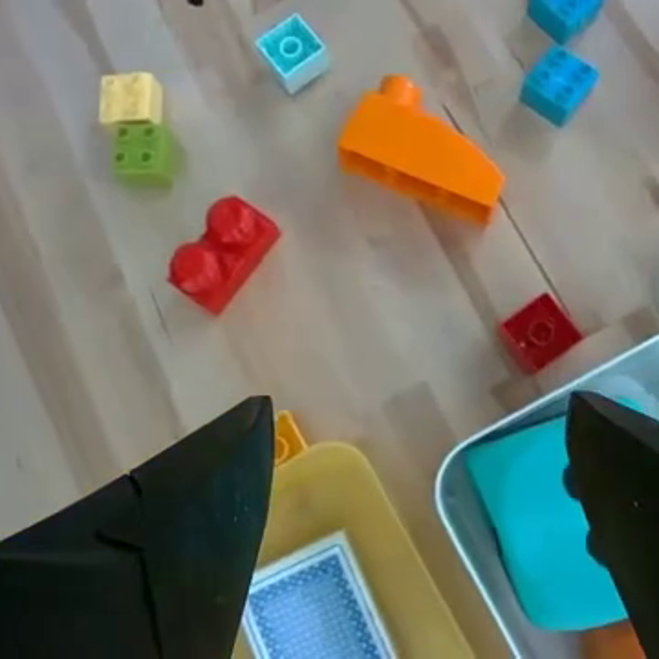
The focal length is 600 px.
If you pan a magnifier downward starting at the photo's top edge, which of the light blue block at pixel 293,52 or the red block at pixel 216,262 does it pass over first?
The light blue block
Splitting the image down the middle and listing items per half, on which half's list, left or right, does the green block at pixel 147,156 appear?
Left
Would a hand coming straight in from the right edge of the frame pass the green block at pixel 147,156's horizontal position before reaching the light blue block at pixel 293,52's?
No
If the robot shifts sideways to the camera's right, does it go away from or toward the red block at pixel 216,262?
Away from
